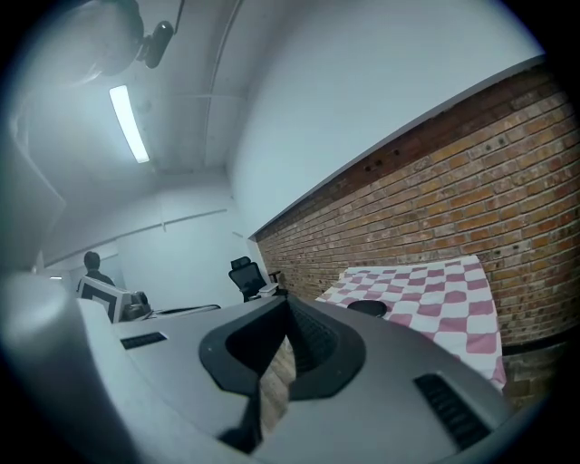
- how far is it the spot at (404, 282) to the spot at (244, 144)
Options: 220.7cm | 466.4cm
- 220.7cm
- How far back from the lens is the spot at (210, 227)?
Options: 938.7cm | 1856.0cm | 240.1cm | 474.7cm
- 240.1cm
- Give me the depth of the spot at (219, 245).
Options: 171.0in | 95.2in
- 95.2in
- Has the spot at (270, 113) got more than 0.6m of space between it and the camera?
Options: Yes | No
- Yes
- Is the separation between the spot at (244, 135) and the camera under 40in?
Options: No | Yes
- No
